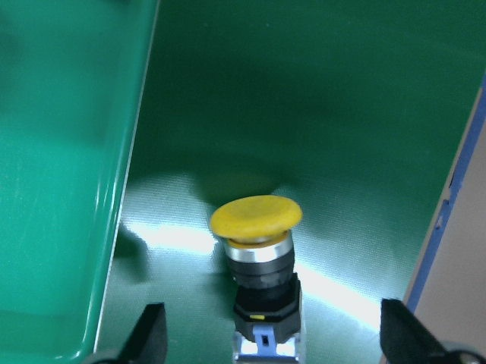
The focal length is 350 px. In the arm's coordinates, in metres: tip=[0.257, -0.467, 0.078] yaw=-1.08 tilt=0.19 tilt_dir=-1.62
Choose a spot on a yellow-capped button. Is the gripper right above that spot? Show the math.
Yellow-capped button: pixel (247, 219)
Where the gripper would land: (270, 309)
Gap right in the image ≈ -0.010 m
Gap up in the image ≈ 0.044 m
Image right, in the arm's axes = (cos(yaw), sin(yaw)) = (cos(-1.08), sin(-1.08)) = (0.471, -0.882)
Image up, in the arm's axes = (-sin(yaw), cos(yaw)) = (0.882, 0.471)
Move = gap right × image right + gap up × image up = -0.010 × (0.471, -0.882) + 0.044 × (0.882, 0.471) = (0.034, 0.030) m
Target = tip + move = (0.257, -0.467) + (0.034, 0.030) = (0.291, -0.437) m
Distance to move = √(0.034² + 0.030²) = 0.045 m
Lined up (within 0.02 m)? 0.045 ≥ 0.02, so no
